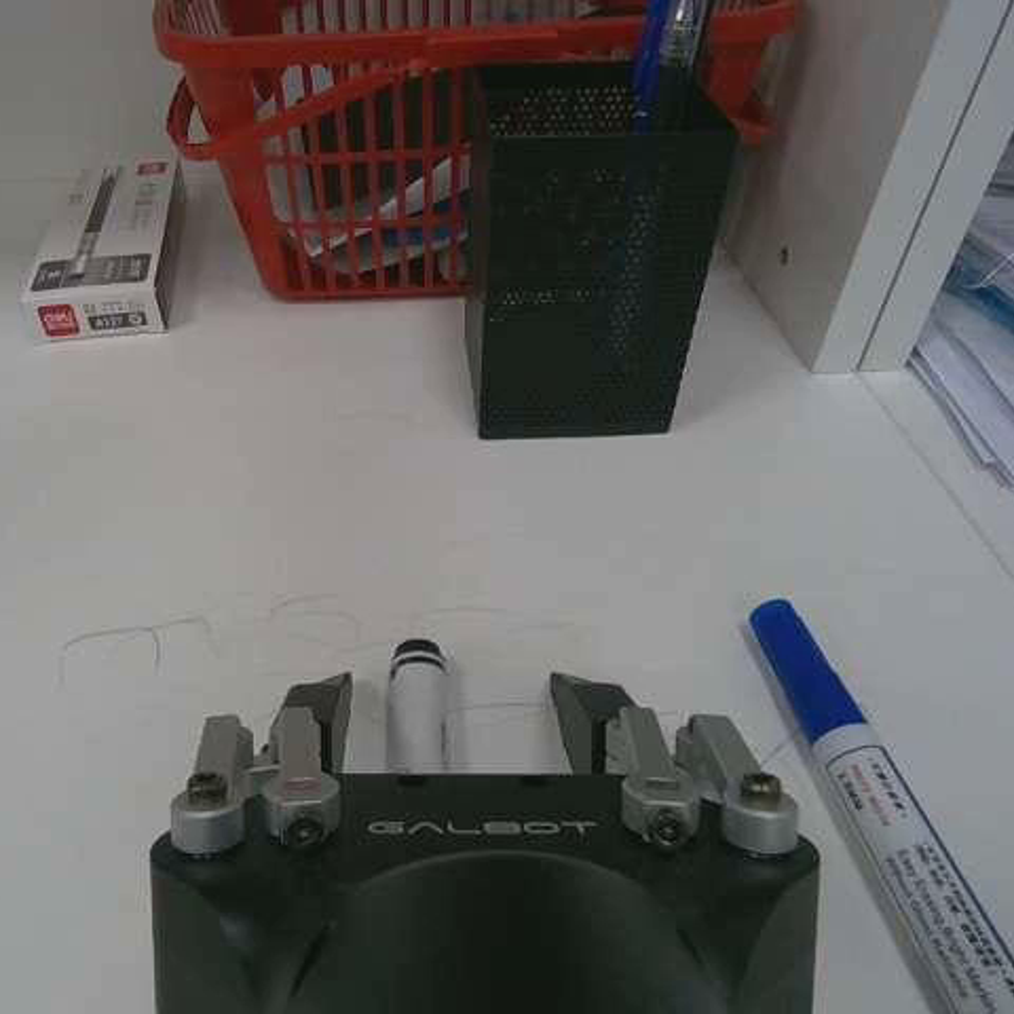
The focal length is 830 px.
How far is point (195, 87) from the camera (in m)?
0.309
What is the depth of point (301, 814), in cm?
12.1
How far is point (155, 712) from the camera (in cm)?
22.9
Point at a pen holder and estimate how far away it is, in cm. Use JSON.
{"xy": [596, 241], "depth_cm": 25.4}
